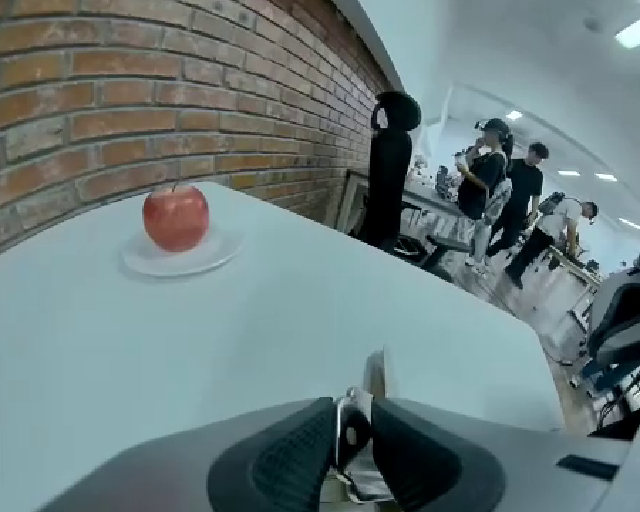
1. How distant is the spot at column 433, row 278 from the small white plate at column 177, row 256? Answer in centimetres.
Roughly 37.5cm
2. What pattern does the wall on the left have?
Rows of bricks
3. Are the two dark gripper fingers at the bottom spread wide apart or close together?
The gripper fingers are close together.
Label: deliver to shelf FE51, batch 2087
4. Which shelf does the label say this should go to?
Shelf FE51
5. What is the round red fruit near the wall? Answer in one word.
Apple
